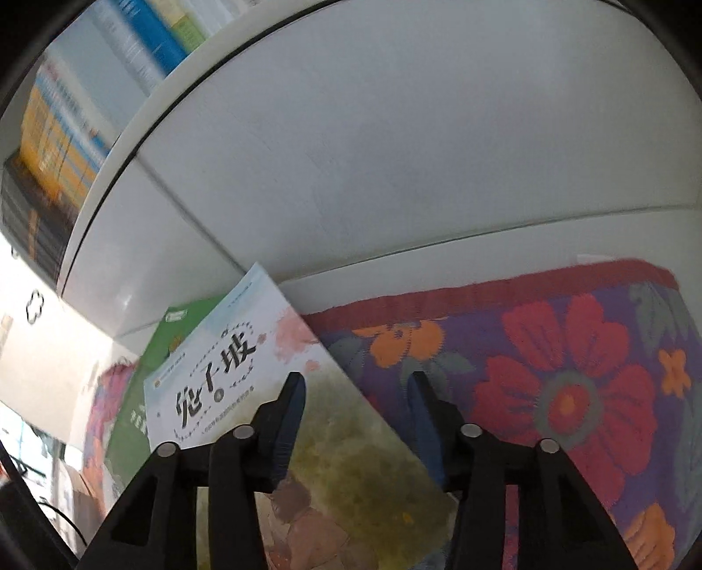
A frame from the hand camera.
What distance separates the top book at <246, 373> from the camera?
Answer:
Approximately 157 millimeters.
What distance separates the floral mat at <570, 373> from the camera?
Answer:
Approximately 92 millimeters.
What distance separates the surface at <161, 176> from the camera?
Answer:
Approximately 142 millimeters.
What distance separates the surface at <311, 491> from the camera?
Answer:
Approximately 103 millimeters.
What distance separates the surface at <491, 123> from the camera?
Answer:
Approximately 105 millimeters.
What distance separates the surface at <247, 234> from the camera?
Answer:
Approximately 191 millimeters.
